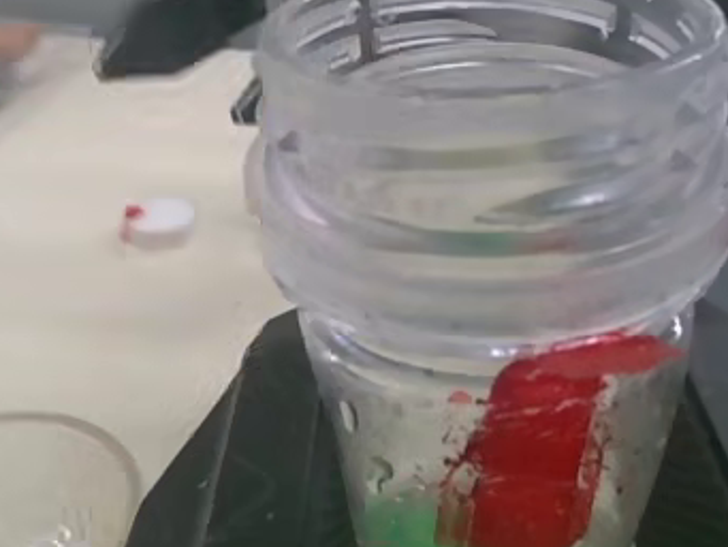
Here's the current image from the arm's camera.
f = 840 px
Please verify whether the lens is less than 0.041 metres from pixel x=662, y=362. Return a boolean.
false
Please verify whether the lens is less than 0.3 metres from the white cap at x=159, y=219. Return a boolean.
false
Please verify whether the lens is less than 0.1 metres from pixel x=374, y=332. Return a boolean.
true
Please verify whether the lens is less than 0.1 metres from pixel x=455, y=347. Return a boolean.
true
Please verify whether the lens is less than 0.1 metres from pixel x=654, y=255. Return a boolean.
true
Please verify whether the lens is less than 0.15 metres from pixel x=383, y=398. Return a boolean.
true
